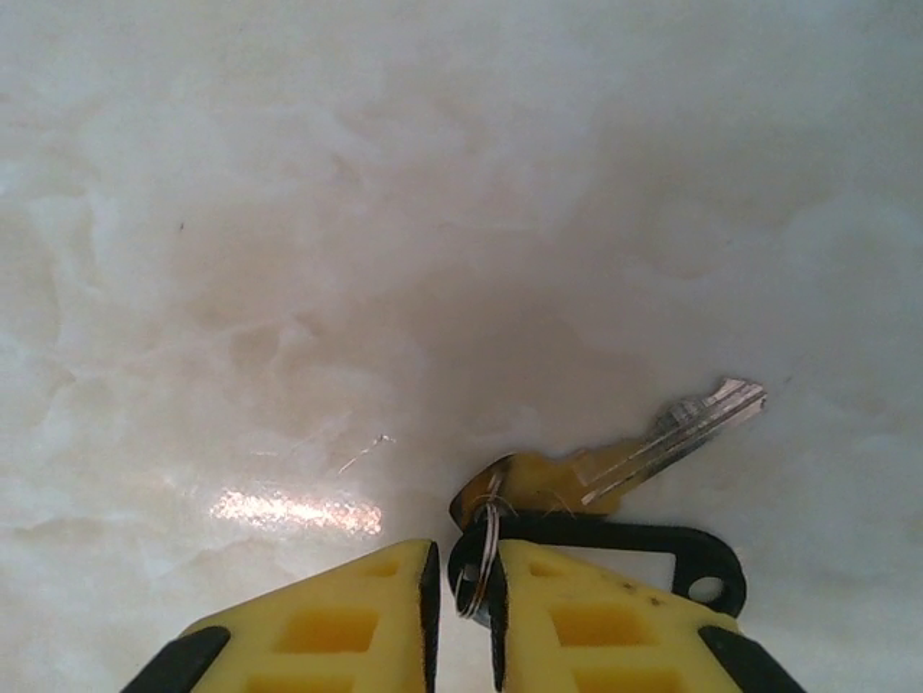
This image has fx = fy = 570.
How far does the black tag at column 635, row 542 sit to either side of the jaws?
right: 1.1 inches

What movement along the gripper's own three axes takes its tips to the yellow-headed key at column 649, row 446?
right: 1.2 inches, up: 0.8 inches, forward: 0.2 inches

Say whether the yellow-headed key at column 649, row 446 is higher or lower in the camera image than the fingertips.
higher

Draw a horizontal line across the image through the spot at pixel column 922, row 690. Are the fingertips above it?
yes

